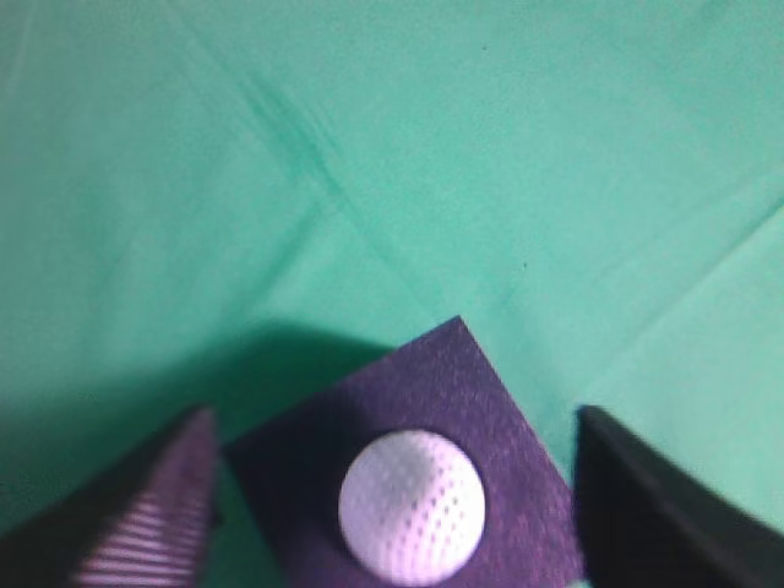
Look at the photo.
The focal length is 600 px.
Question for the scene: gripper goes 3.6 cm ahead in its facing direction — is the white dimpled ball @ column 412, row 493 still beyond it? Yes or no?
no

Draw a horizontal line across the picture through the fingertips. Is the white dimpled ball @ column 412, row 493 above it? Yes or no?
no

